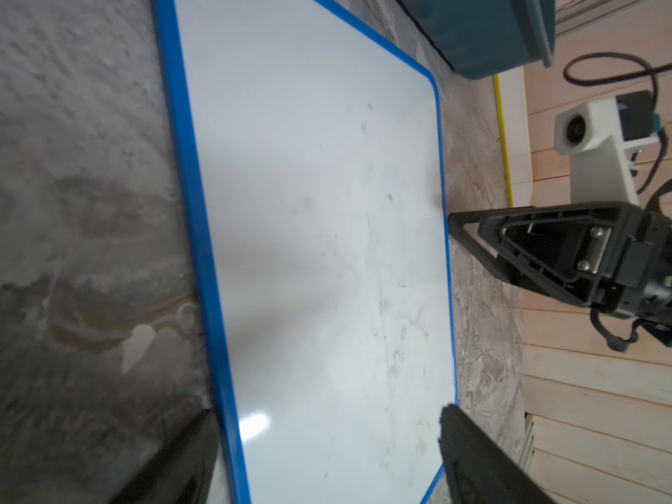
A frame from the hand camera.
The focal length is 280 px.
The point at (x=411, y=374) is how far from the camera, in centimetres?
around 19.8 cm
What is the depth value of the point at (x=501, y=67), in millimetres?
around 243 mm
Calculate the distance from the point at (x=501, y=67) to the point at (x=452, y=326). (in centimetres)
around 21.1 cm
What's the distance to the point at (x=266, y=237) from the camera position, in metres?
around 0.112 m
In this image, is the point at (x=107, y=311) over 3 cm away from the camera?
yes
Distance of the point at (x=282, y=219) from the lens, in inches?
around 4.7 in
